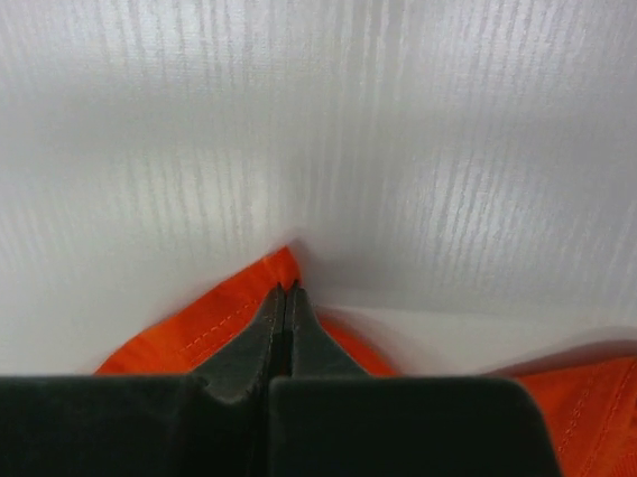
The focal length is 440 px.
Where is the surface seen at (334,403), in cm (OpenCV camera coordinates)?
(0.1, 1.2, 3.2)

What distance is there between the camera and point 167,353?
6.38 inches

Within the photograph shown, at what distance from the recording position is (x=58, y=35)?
0.395 ft

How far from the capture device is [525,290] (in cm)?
14.2

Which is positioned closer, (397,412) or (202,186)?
(397,412)

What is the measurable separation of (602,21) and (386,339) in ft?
0.363

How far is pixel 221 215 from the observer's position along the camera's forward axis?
141 millimetres

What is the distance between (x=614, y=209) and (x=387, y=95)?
73mm

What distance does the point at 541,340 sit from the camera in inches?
5.92

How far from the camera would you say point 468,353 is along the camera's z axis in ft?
0.511

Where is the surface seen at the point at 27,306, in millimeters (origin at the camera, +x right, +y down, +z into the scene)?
(-114, 27, 168)

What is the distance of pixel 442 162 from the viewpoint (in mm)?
126

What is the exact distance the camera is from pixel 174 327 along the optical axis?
0.159 meters

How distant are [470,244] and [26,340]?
17.7 centimetres

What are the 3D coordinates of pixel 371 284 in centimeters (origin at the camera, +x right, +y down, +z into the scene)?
(1.8, 1.5, 14.7)

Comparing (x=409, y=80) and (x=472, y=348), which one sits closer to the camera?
(x=409, y=80)

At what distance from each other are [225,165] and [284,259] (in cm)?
3.5

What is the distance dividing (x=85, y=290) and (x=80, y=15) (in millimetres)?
94

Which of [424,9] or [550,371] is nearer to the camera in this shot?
[424,9]

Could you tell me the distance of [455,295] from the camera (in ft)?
0.477

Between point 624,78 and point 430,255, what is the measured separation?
0.224 ft

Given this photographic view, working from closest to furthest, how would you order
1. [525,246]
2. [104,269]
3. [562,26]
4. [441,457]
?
1. [441,457]
2. [562,26]
3. [525,246]
4. [104,269]

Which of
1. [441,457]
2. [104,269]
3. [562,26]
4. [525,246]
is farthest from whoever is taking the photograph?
[104,269]
